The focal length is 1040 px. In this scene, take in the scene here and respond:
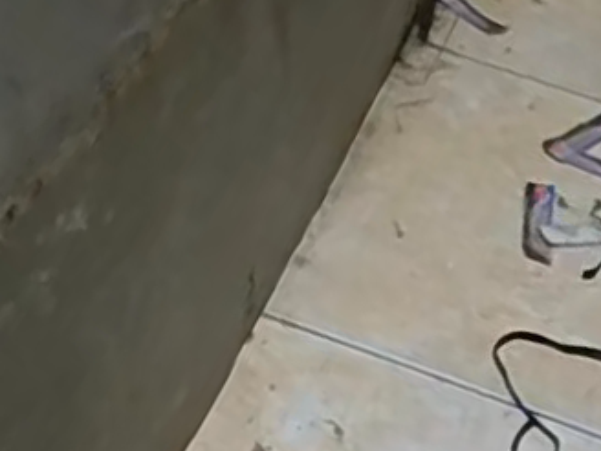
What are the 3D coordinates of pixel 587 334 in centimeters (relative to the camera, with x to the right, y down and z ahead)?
(21.7, 8.3, 77.4)

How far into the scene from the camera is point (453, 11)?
1.076 meters

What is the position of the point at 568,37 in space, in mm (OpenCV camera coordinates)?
(285, -199, 1096)

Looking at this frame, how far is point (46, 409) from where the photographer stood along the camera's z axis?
390 mm

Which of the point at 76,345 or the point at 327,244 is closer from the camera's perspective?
the point at 76,345

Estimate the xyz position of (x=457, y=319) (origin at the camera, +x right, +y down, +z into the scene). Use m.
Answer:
(0.117, 0.071, 0.768)

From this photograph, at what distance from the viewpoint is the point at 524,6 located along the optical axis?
1.126 m

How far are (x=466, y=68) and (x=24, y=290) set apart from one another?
0.744 m

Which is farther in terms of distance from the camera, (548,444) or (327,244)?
(327,244)

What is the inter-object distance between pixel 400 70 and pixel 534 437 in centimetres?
41.8

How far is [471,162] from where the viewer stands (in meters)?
0.912

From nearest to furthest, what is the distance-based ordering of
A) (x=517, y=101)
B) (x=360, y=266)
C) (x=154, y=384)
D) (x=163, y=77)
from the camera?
(x=163, y=77)
(x=154, y=384)
(x=360, y=266)
(x=517, y=101)

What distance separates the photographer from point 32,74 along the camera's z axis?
0.934 feet

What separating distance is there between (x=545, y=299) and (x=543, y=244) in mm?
61

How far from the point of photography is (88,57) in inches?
12.51

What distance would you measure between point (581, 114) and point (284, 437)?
491mm

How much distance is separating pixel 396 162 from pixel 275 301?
20.2cm

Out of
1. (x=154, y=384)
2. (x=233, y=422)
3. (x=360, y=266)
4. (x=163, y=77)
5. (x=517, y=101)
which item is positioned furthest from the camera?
(x=517, y=101)

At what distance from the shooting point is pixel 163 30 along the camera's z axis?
36.8cm

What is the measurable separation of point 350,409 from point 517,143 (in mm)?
350

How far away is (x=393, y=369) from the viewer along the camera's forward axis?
2.393 feet

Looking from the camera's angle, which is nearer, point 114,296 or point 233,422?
point 114,296

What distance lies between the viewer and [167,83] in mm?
395
